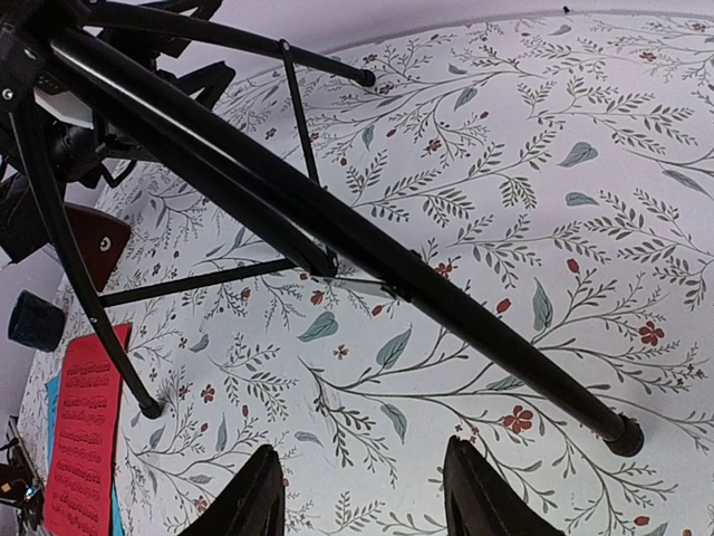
Query: What's the distance to point x=301, y=447 from the camera position? I need it in mm. Answer in a sentence.
Result: It's 237 mm away.
Query: am i right that point x=553, y=257 is further from camera than point x=258, y=419
(yes/no)
Result: No
Query: Find the distance between point x=653, y=66 and the camera. I need it in mm. Answer in a sentence.
Result: It's roughly 227 mm from the lens.
Query: How far does point x=258, y=419 sit from point x=301, y=447? I need it in mm. Tell me briefly.
Result: roughly 45 mm
Query: Point x=565, y=96 vs point x=514, y=315: is the first one farther from the camera? (yes/no)
Result: Yes
Query: What's the distance from my viewpoint to point x=51, y=149? I need it in mm. Answer in a sentence.
Result: I'd say 234 mm.
Query: For the log: distance between point x=653, y=66 and point x=565, y=96? I need it in mm. Tell me briefly.
Result: About 96 mm.
